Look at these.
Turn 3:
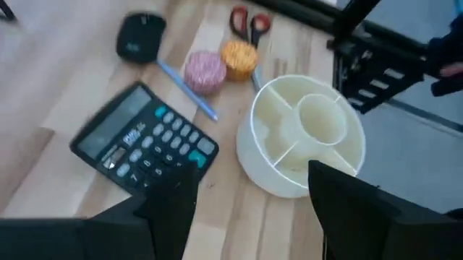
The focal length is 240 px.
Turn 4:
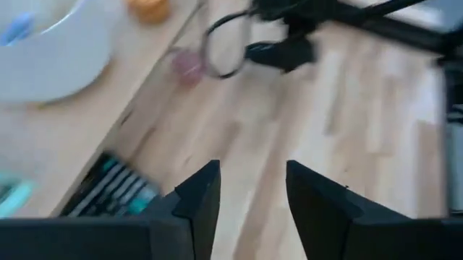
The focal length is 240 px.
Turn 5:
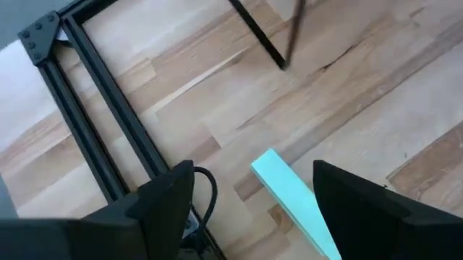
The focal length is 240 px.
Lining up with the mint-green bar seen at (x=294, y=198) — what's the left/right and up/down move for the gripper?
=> Right by 4.5 cm / down by 7.5 cm
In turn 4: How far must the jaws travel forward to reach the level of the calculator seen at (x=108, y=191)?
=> 20.4 cm
